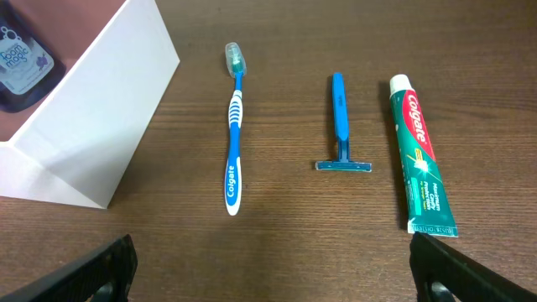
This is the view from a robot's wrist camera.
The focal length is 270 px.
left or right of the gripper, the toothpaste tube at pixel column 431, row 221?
Right.
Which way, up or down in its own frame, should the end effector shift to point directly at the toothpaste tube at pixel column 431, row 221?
Down.
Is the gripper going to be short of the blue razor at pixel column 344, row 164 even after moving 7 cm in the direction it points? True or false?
True.
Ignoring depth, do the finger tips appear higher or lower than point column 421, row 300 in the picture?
Higher.
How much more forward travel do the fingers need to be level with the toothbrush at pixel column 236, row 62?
22.7 cm.
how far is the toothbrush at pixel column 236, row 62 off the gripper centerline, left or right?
3.3 cm to the left.
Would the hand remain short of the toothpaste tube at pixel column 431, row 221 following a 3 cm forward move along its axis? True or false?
True.
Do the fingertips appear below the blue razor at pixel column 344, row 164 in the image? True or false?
True.
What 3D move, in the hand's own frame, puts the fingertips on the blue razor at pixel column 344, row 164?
6.1 cm to the right; 2.9 cm down; 12.1 cm forward.
